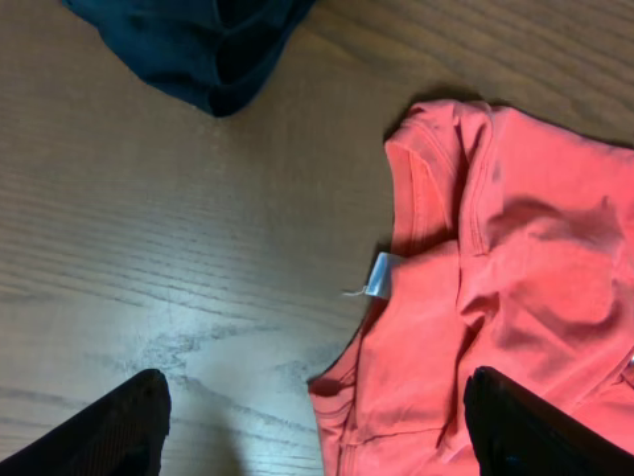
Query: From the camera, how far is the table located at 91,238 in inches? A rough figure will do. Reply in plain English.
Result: In camera coordinates, the table located at 91,238 has a depth of 10 inches.
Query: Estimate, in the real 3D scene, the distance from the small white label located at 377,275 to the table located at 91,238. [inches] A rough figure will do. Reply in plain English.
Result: The vector from the small white label located at 377,275 to the table located at 91,238 has a length of 7 inches.
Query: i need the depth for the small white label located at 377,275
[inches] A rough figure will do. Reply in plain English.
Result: Seen from the camera, the small white label located at 377,275 lies at a depth of 12 inches.
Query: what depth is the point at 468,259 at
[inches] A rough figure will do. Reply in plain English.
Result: The depth at the point at 468,259 is 11 inches.
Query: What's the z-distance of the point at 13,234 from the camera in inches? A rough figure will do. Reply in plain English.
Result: Looking through the camera, the point at 13,234 is about 10 inches away.
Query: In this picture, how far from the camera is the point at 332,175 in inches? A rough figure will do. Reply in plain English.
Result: The z-distance from the camera to the point at 332,175 is 11 inches.
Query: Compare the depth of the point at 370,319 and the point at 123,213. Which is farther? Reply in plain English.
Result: Comparing the point at 123,213 and the point at 370,319, the more distant object is the point at 370,319.
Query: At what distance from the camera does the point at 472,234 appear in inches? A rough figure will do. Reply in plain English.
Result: The estimated depth of the point at 472,234 from the camera is 11 inches.
